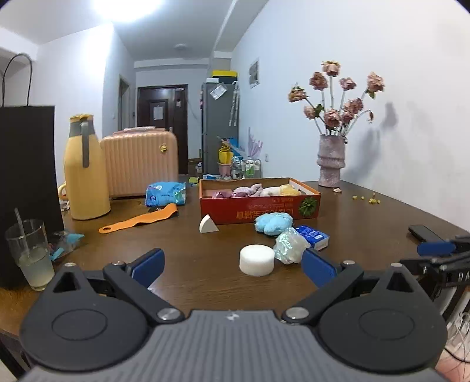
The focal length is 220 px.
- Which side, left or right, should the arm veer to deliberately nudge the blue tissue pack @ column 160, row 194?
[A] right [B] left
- [B]
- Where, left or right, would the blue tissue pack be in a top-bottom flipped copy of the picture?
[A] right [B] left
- [B]
